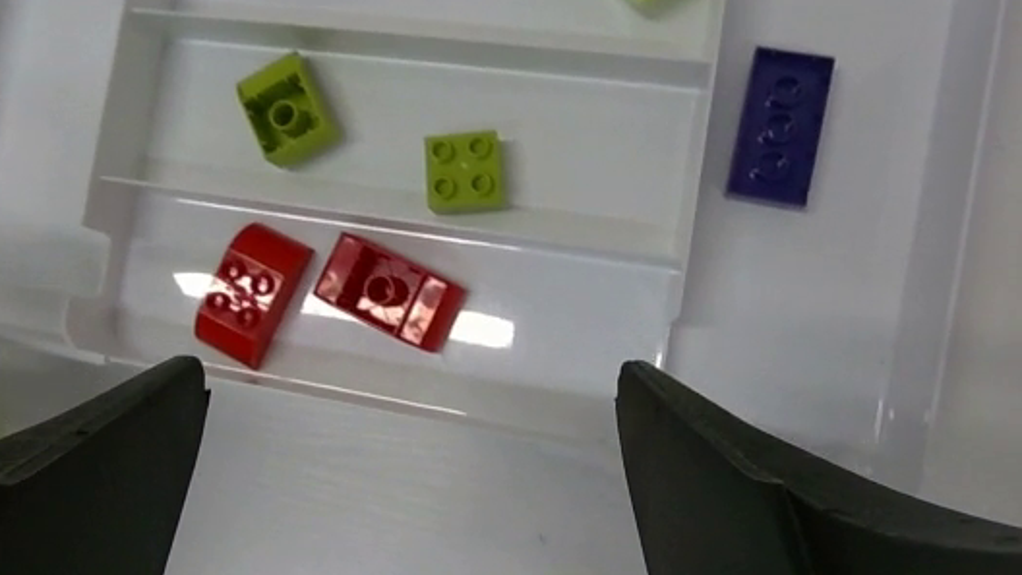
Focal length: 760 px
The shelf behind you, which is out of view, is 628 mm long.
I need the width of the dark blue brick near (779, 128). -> around 31 mm
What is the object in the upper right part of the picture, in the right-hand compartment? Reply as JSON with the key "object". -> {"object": "dark blue toy brick"}
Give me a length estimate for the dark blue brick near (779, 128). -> around 63 mm
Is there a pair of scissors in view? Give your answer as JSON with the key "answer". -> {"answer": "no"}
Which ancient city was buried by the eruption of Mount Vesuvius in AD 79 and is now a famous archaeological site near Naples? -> The city was Pompeii.
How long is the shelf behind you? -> 628 mm
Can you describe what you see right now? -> Colourful toy bricks lie in the compartments of a white tray, with two dark gripper fingers in the foreground.
